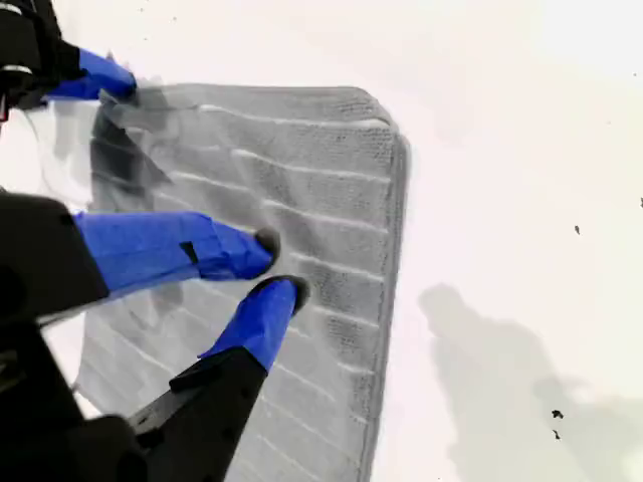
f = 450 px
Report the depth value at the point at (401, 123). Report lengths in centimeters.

About 21.0 cm

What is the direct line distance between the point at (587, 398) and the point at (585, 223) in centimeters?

About 7.0 cm

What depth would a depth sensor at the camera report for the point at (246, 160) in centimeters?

About 26.6 cm

